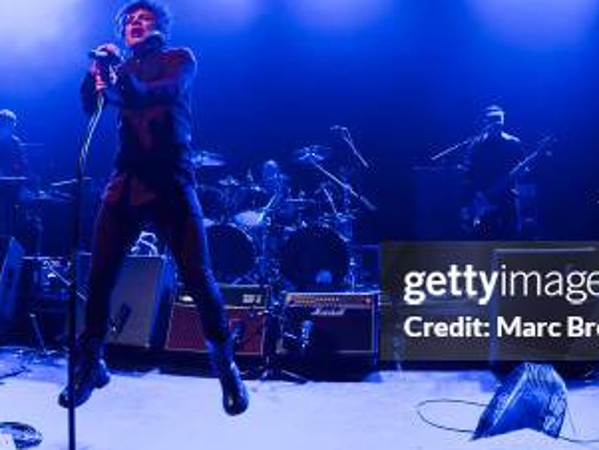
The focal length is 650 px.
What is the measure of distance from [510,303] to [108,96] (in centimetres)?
422

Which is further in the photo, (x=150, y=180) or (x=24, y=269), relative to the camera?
(x=24, y=269)

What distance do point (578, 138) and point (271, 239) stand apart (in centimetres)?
659

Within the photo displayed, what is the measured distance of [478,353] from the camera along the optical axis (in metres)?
6.82

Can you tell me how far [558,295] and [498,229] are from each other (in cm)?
240

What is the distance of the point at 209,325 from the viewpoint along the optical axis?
381 centimetres

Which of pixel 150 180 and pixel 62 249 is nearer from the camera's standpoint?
pixel 150 180

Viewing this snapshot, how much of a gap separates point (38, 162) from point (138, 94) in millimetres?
8858

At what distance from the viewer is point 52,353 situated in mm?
6810

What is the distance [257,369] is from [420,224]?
18.9ft

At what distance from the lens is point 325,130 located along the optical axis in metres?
12.5

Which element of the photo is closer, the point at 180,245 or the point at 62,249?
the point at 180,245

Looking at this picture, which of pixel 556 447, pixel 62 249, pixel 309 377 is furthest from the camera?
pixel 62 249

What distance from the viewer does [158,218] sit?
377 cm

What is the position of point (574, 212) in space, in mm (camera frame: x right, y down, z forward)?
(5101, -275, 12313)

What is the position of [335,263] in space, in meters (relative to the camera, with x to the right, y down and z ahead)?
(0.44, 0.47, 8.18)

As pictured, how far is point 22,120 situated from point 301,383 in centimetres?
936

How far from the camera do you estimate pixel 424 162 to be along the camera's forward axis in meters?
12.5

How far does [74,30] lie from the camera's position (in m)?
12.3

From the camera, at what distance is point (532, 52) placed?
12.2 m

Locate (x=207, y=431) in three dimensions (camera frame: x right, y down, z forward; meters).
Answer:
(-0.61, 1.34, 4.36)

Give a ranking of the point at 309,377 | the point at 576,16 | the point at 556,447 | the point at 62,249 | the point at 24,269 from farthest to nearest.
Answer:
1. the point at 576,16
2. the point at 62,249
3. the point at 24,269
4. the point at 309,377
5. the point at 556,447

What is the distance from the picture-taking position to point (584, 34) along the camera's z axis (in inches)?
469
